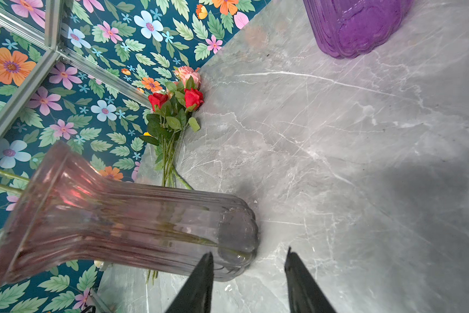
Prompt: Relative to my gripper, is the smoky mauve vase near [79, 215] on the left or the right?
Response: left

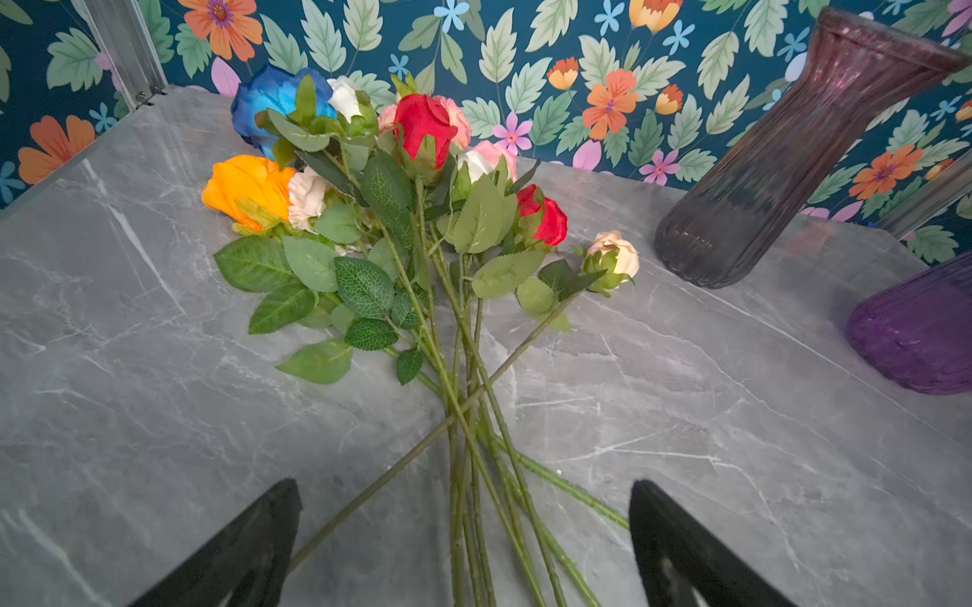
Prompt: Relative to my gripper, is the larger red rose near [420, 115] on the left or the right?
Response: left

